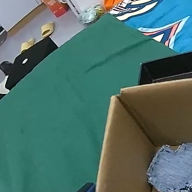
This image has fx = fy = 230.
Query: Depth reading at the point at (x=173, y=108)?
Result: 15.8 cm
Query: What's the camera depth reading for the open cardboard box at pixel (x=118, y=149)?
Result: 15.0 cm
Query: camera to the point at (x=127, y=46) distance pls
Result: 36.2 cm
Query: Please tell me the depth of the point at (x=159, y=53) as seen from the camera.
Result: 31.5 cm
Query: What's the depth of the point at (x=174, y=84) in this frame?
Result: 14.1 cm
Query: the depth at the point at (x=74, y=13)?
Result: 161.2 cm
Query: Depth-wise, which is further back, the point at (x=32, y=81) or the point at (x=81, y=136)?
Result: the point at (x=32, y=81)
